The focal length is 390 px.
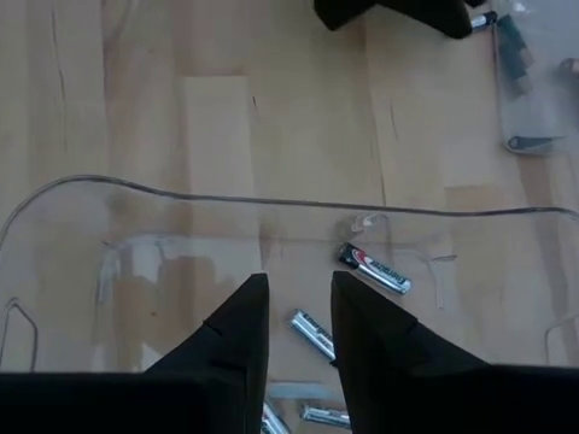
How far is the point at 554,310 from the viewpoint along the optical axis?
0.299 meters

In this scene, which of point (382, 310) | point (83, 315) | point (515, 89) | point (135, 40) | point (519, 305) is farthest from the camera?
point (515, 89)

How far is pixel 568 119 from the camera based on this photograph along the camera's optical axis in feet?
1.076

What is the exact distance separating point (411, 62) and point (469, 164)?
0.285 ft

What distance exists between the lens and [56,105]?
23.0 cm

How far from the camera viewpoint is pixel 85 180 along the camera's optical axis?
228 millimetres

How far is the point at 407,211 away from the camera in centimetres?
28.0

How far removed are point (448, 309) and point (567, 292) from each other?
0.099 metres

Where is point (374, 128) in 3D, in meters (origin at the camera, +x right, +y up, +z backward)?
(0.059, 0.063, -0.284)

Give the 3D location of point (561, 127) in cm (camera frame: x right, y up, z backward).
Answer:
(21.2, 7.0, -32.5)

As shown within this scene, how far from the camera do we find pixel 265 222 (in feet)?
0.830

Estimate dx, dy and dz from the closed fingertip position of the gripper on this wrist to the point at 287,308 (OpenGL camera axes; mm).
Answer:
(-2, -38, -138)

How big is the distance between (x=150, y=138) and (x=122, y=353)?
5.19 inches

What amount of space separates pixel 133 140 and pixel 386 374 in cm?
21.9

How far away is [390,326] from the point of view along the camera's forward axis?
7.3 cm

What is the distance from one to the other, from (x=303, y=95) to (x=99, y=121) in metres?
0.135

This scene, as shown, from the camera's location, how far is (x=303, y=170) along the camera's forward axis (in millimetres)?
265

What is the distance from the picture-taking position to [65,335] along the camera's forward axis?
0.696 ft

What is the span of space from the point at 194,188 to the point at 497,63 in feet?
0.837

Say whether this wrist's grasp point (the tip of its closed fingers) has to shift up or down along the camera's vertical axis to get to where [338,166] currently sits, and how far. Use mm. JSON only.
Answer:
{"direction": "up", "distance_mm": 53}

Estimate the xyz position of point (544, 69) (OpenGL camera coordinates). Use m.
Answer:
(0.202, 0.118, -0.329)

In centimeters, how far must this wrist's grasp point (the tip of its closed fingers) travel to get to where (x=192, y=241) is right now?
14.3

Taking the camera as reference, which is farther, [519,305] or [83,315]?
[519,305]

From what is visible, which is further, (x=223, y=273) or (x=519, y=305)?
(x=519, y=305)

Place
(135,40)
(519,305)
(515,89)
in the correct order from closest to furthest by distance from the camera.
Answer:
(135,40) < (519,305) < (515,89)

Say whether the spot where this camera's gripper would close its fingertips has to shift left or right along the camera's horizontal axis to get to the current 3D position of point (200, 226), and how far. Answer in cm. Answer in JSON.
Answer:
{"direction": "left", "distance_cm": 5.7}

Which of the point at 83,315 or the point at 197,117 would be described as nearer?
the point at 83,315
